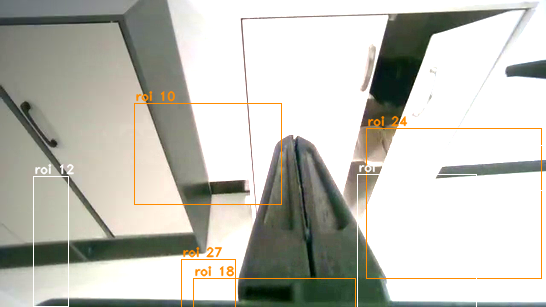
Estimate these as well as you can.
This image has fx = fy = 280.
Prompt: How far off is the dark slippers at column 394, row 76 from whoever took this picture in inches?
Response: 25.8 inches.

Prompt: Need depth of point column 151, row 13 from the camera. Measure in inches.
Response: 20.9 inches.

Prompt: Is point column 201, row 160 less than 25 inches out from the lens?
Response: No.

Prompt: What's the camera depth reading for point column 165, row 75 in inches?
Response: 23.6 inches.

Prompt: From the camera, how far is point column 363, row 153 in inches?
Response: 29.1 inches.

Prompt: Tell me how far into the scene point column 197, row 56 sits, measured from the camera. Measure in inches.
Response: 28.5 inches.

